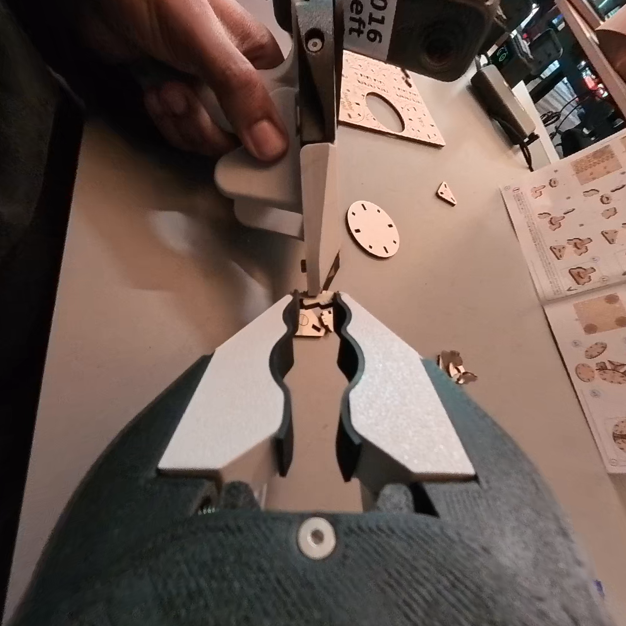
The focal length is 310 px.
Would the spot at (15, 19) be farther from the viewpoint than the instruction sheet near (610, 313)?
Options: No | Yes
No
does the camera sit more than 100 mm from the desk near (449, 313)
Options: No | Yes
Yes
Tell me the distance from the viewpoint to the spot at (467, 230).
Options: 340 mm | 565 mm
340 mm
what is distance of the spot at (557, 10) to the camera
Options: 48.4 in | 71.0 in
71.0 in
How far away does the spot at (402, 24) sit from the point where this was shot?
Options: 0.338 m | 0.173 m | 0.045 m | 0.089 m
0.173 m
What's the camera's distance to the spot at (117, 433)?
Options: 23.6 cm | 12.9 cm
12.9 cm
